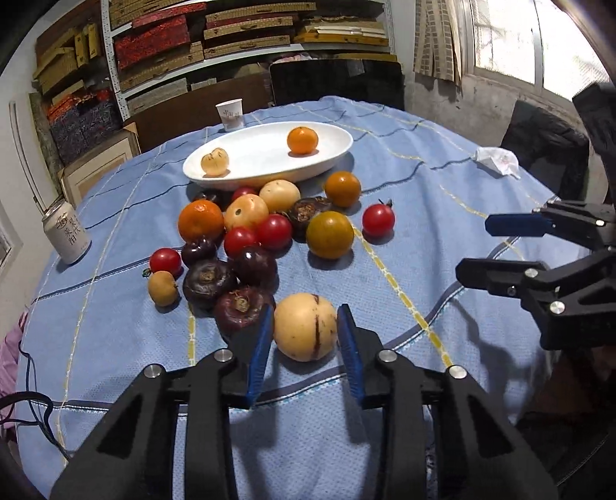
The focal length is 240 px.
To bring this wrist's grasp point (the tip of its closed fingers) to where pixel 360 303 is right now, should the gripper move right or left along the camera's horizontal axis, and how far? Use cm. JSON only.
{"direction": "right", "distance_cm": 3.9}

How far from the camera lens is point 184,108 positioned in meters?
1.06

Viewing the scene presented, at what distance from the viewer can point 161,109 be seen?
39.51 inches

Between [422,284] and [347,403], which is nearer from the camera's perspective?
[347,403]

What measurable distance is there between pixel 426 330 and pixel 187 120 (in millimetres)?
1487

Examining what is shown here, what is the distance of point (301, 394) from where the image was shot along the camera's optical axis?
0.12 meters

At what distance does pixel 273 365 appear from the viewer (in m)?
0.13

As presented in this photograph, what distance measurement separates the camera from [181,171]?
387 mm

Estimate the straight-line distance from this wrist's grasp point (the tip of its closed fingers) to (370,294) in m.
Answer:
0.06

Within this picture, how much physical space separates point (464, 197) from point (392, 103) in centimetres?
167.2

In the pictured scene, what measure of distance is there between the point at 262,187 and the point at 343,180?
0.09 meters

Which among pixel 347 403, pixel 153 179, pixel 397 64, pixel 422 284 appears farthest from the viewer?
pixel 397 64

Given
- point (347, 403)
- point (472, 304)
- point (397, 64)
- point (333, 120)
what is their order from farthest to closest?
1. point (397, 64)
2. point (333, 120)
3. point (472, 304)
4. point (347, 403)

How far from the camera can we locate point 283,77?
110.3 cm

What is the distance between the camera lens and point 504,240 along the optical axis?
0.569ft

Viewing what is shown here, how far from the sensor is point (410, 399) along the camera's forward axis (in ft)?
0.17

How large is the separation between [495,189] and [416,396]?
32.7cm

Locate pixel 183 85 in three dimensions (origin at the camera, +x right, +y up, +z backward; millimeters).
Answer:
(-718, 1003, -1010)

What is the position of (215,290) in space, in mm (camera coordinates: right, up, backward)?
(-62, -26, -157)

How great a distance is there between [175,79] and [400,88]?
5.164ft

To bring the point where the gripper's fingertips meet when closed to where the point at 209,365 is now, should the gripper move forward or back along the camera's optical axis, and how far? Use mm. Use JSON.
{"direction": "back", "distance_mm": 62}

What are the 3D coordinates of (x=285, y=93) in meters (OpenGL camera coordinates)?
(-0.109, 0.957, -1.176)

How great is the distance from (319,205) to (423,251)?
101 millimetres

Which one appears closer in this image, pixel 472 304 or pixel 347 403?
pixel 347 403

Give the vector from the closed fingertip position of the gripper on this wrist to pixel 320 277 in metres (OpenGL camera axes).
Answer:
(0.013, 0.017, -0.049)

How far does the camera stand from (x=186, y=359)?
0.448ft

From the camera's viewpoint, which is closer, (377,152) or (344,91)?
(377,152)
